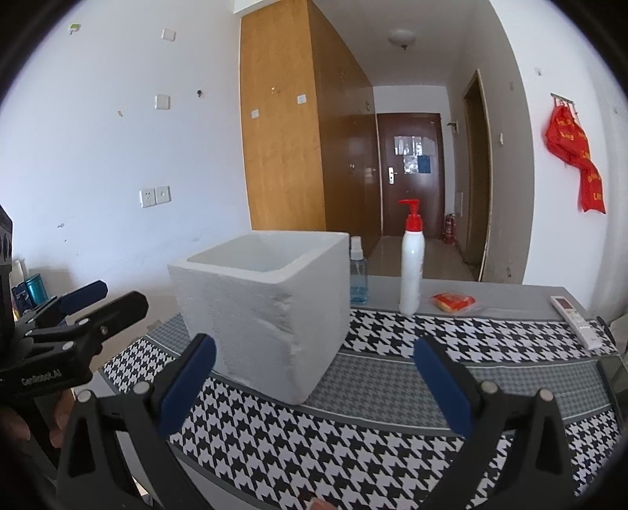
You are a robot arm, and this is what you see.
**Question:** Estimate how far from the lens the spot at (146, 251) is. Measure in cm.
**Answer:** Approximately 98.1cm.

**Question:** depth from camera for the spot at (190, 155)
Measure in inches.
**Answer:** Looks like 45.1in.

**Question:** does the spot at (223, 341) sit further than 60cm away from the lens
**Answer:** no

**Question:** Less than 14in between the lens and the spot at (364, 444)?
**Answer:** yes

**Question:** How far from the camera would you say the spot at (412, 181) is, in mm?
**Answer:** About 3395mm from the camera.

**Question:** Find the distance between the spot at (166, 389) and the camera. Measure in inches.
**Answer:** It's 2.5in away.

